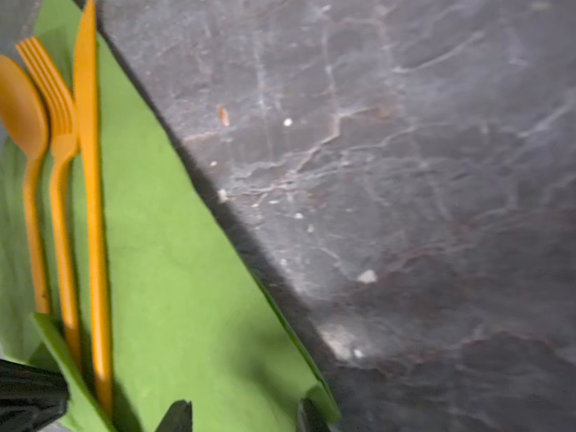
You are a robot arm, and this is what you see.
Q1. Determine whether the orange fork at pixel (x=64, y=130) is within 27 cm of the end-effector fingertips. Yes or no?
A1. Yes.

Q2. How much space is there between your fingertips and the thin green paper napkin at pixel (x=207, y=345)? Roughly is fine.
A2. 3 cm.

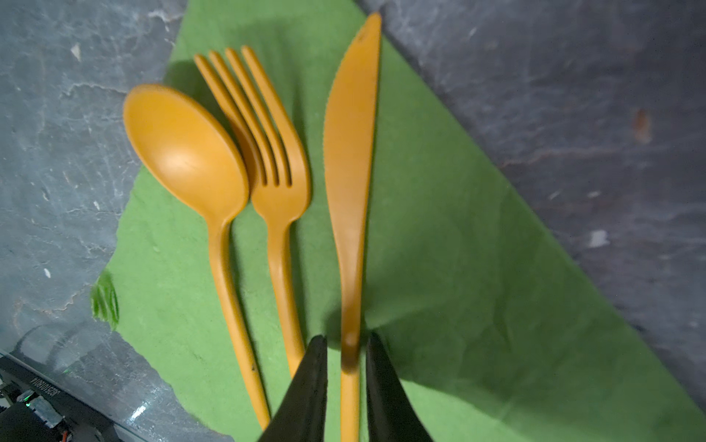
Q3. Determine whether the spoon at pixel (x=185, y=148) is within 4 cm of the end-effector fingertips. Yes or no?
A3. No.

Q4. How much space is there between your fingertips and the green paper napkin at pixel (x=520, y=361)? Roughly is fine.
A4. 6 cm.

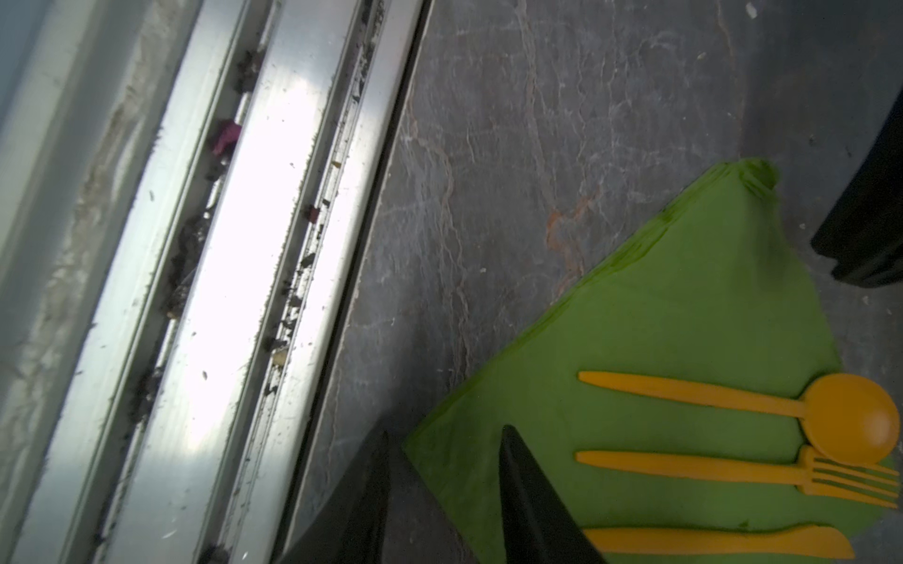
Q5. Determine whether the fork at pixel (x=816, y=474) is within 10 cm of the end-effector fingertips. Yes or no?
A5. No.

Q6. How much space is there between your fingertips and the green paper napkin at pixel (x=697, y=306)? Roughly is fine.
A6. 13 cm.

